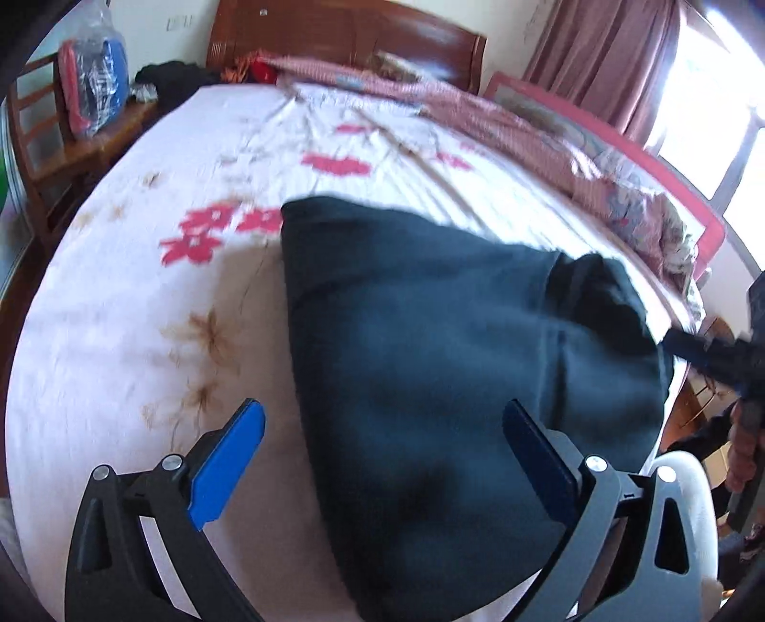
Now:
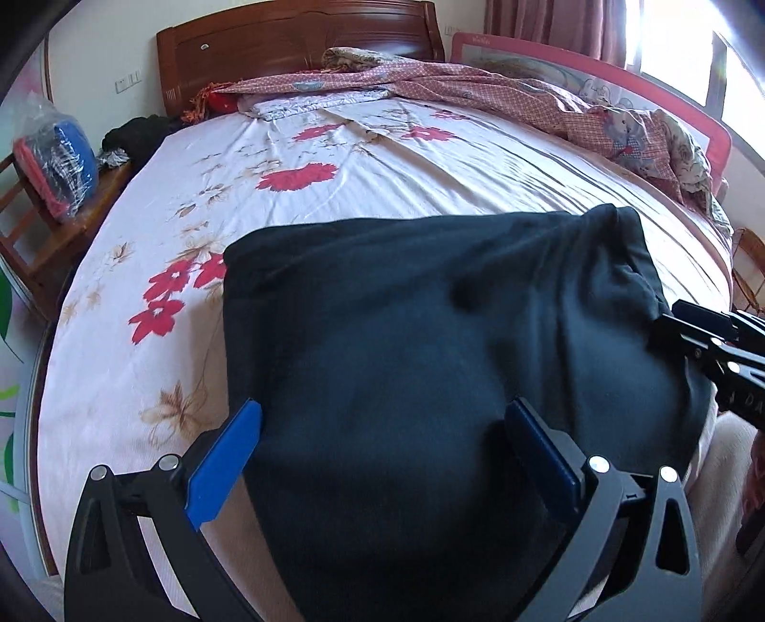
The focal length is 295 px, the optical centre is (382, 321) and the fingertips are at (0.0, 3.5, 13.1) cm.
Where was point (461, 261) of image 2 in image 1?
[483, 267]
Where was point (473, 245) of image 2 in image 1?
[492, 259]
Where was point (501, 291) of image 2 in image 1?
[511, 302]
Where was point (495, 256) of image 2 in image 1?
[508, 269]
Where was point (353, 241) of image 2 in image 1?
[395, 229]
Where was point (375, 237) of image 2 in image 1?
[413, 231]
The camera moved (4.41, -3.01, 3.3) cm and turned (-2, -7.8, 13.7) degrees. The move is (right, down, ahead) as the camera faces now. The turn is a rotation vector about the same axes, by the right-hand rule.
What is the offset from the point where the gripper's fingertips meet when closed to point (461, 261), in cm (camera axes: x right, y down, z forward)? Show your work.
Match in image 1: (483, 267)
Lens distortion: too large to triangulate
Estimated depth ≈ 15.7 cm
Right of the camera ≈ 4.4 cm
Down from the camera ≈ -3.3 cm
From the fingertips = (right, down, depth) - fingertips = (4.4, -3.3, 15.7) - (0.0, 3.5, 13.1) = (4.4, -6.8, 2.6) cm
Would the fingertips close on that exact spot? no
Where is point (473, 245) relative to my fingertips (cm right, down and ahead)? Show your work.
Match in image 1: (492, 259)
Lens distortion: too large to triangulate
Estimated depth ≈ 16.2 cm
Right of the camera ≈ 5.3 cm
Down from the camera ≈ -4.4 cm
From the fingertips = (right, down, depth) - fingertips = (5.3, -4.4, 16.2) - (0.0, 3.5, 13.1) = (5.3, -7.9, 3.1) cm
Would the fingertips close on that exact spot? no
